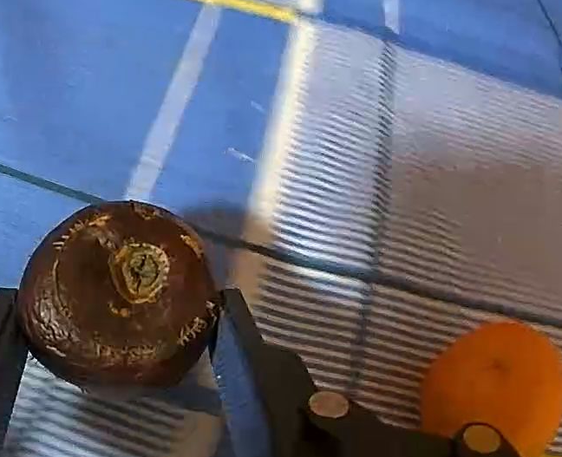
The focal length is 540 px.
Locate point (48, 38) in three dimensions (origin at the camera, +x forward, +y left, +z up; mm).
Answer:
(185, 89, 75)

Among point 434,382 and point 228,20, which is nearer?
point 434,382

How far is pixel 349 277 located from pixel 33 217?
99 millimetres

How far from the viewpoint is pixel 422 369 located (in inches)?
6.05

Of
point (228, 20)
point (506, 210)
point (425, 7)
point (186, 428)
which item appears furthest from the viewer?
point (425, 7)

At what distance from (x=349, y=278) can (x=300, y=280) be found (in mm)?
16

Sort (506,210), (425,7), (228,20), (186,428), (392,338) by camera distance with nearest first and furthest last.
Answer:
(186,428) < (392,338) < (506,210) < (228,20) < (425,7)

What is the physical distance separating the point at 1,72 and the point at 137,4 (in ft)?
0.214

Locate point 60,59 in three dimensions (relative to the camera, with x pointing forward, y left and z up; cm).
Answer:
(18.2, 8.2, 6.4)

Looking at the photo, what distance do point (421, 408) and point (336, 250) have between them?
0.184ft

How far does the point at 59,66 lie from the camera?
180mm

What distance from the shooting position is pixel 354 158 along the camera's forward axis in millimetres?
185

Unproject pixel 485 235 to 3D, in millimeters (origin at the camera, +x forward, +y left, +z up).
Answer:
(180, -73, -4)

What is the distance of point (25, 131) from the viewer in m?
0.164

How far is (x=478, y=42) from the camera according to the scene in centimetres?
22.6

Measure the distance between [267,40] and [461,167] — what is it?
9.1 centimetres

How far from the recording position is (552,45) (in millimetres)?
237

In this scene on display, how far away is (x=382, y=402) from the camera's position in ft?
0.480

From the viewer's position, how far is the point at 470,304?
16.7cm

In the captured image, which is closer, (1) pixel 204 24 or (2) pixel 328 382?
(2) pixel 328 382

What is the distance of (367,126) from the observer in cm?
19.3

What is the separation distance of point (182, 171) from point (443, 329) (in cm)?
9.9

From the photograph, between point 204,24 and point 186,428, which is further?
point 204,24
